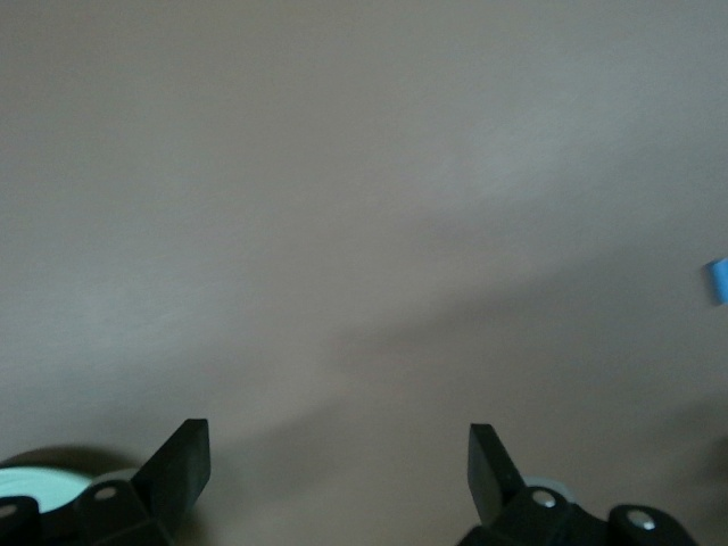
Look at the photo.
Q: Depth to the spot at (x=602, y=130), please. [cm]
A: Seen from the camera, the spot at (x=602, y=130) lies at a depth of 31.1cm.
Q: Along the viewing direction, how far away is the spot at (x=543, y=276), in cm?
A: The camera is separated from the spot at (x=543, y=276) by 31.1cm.
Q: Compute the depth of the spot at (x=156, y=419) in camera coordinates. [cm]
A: In camera coordinates, the spot at (x=156, y=419) has a depth of 29.9cm.
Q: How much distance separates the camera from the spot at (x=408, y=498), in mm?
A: In this image, the depth of the spot at (x=408, y=498) is roughly 309mm.
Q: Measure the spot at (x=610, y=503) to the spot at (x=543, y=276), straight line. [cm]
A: The distance of the spot at (x=610, y=503) from the spot at (x=543, y=276) is about 17.3cm.
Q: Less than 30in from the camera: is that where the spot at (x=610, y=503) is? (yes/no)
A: Yes.
